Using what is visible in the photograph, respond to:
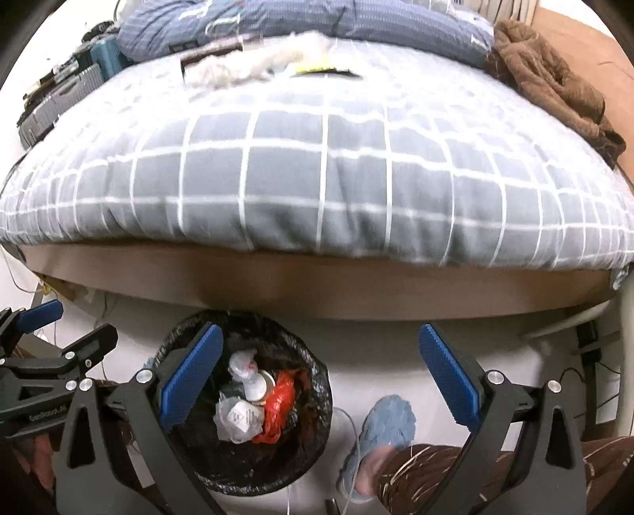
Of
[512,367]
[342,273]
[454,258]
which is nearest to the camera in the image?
[454,258]

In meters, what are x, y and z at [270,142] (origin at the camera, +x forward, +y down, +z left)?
(0.139, -0.073, 0.033)

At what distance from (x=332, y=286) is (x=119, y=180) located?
0.746ft

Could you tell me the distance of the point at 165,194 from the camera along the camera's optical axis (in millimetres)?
141

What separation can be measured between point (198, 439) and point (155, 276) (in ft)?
0.935

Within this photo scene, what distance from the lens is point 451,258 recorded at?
16.8 cm

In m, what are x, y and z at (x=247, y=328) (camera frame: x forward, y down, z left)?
(0.335, 0.103, 0.111)

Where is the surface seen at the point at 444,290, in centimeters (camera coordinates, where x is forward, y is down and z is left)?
(26.2, 3.8, -14.4)

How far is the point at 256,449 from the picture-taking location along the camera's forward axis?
1.086 feet

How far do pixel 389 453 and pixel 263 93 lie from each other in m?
0.581

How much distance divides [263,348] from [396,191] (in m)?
0.363

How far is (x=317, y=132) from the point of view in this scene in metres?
0.145

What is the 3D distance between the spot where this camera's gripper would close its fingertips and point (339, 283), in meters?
0.120

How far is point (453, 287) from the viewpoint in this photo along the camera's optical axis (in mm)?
255

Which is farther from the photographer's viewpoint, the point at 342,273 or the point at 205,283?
the point at 205,283

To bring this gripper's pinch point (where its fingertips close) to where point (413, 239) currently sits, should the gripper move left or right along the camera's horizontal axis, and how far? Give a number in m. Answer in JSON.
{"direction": "right", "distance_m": 0.060}

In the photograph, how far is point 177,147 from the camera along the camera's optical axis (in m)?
0.138

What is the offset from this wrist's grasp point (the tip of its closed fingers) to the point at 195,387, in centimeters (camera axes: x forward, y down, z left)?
(-5.4, 1.3, 5.0)

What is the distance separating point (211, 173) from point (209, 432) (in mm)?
445

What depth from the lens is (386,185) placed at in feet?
0.473

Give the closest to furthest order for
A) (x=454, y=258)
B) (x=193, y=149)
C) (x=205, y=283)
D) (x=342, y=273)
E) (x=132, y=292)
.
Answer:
(x=193, y=149) < (x=454, y=258) < (x=342, y=273) < (x=205, y=283) < (x=132, y=292)

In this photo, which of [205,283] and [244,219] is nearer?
[244,219]

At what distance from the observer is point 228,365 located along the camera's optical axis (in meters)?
0.432

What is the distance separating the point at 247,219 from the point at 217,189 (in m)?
0.028

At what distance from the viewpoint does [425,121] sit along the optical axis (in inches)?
6.58

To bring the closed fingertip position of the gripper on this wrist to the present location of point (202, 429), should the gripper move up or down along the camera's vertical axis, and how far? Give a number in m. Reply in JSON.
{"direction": "down", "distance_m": 0.274}

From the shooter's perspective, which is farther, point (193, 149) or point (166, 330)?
point (166, 330)
